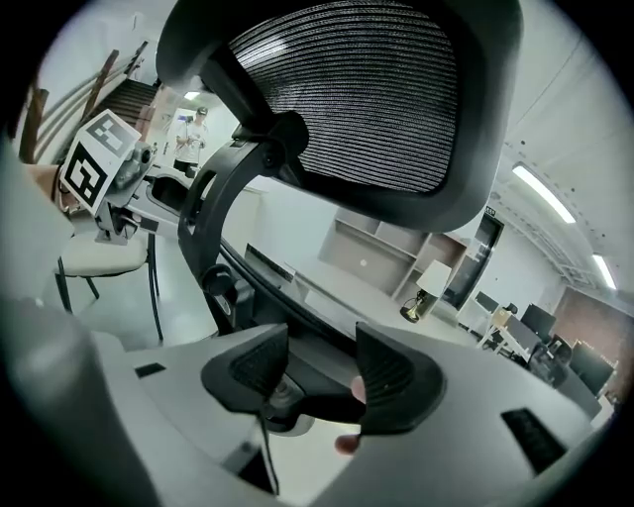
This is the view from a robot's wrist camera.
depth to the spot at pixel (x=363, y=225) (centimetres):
102.8
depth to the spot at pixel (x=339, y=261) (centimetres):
117.1
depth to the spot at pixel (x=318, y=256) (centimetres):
115.0
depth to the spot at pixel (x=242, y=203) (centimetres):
113.9
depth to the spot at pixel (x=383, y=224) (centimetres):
94.2
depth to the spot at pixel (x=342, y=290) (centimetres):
84.6
